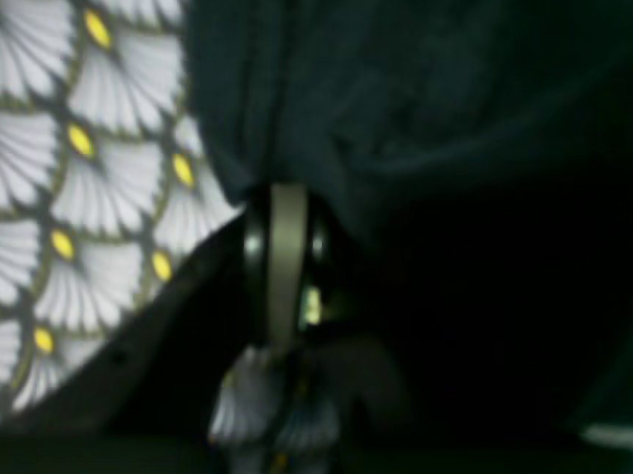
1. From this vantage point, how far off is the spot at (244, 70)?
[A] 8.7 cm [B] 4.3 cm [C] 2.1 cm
A
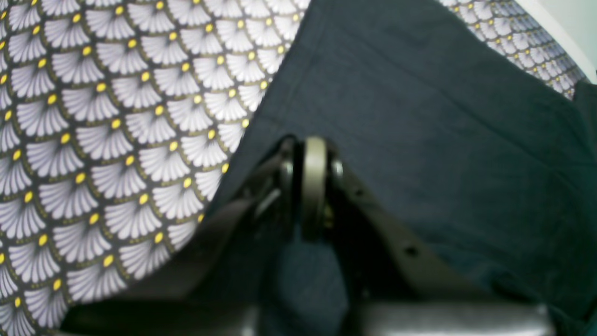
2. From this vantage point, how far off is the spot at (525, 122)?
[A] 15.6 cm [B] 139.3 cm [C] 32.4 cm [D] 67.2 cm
C
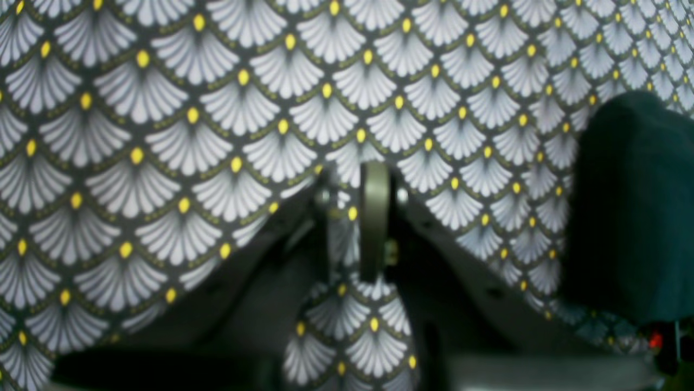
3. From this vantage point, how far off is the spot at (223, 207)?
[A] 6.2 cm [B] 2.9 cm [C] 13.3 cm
C
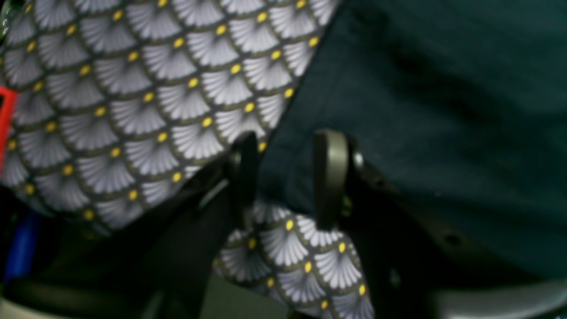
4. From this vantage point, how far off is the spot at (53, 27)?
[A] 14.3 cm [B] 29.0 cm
A
